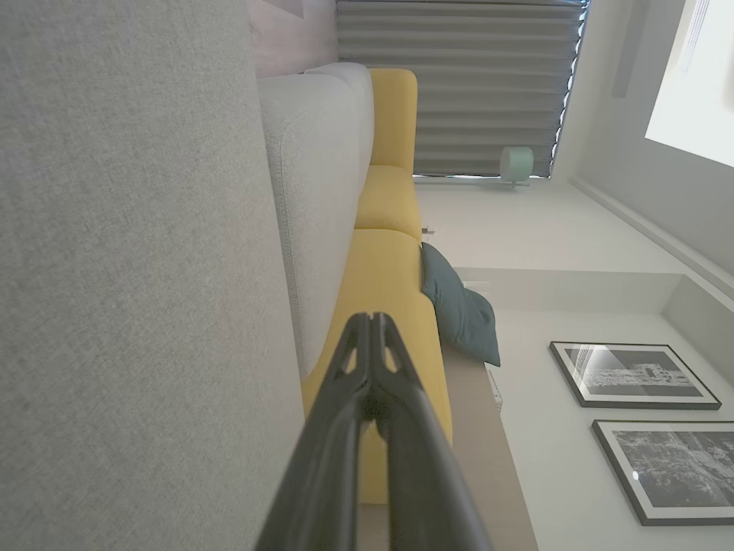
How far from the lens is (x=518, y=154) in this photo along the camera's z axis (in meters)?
3.255

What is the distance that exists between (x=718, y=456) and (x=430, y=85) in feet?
10.843

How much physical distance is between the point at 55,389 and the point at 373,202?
1.946 m

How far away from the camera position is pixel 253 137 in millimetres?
350

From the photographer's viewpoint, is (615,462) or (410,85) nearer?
(615,462)

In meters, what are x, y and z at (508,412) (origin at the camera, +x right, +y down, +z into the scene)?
(0.589, 0.575, 1.531)

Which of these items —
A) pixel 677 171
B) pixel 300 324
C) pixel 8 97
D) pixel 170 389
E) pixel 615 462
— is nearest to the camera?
pixel 8 97

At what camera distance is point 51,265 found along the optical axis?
13.7 centimetres

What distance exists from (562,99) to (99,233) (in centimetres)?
411.7

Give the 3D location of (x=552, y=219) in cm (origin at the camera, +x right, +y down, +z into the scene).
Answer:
(139.3, -42.2, 281.4)

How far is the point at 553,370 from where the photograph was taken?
1.762m

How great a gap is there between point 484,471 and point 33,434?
43.29 inches

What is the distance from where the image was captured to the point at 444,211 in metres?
2.933

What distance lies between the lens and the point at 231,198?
288 mm

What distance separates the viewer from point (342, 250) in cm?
104.8

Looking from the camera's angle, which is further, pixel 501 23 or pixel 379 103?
pixel 501 23

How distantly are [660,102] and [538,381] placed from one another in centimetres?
233.9

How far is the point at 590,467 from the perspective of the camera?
1303 mm

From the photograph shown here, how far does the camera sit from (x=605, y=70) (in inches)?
128.85

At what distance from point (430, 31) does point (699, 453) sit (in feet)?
11.298

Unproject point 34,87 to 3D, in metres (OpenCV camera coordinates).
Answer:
(-0.117, -0.066, 0.129)

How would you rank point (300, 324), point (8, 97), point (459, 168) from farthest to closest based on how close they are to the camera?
point (459, 168), point (300, 324), point (8, 97)

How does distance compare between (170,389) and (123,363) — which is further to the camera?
(170,389)
